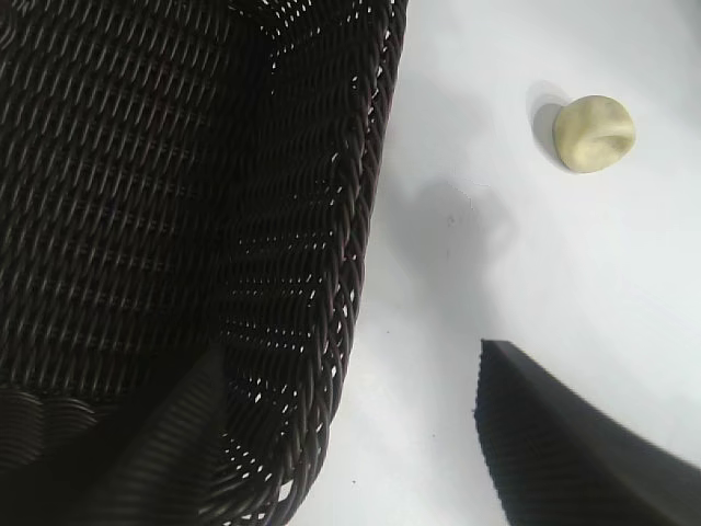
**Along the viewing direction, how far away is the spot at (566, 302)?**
The depth is 451 millimetres.

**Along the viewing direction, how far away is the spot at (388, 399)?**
The depth is 359 millimetres.

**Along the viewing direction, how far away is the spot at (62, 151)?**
The depth is 298 millimetres.

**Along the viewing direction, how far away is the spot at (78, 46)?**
The depth is 312 millimetres.

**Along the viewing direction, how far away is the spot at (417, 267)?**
The depth is 391 millimetres.

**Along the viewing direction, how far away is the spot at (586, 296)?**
The depth is 463 millimetres.

